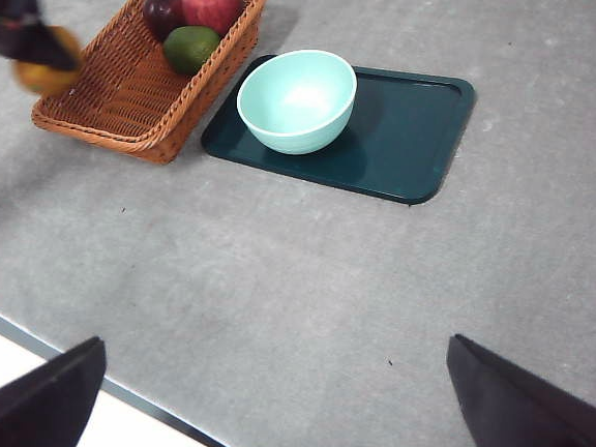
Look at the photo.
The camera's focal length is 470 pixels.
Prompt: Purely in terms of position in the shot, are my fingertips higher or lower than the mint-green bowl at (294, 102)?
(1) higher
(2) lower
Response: (2)

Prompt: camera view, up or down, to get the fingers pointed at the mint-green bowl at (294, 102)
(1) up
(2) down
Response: (1)

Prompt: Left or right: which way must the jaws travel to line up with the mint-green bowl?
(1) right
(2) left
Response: (1)

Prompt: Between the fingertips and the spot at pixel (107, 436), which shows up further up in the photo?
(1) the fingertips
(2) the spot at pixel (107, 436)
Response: (1)

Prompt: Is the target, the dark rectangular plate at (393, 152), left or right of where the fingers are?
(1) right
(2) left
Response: (1)

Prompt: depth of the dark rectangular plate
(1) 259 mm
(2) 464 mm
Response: (2)

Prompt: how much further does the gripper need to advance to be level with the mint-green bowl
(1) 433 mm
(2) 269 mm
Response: (1)

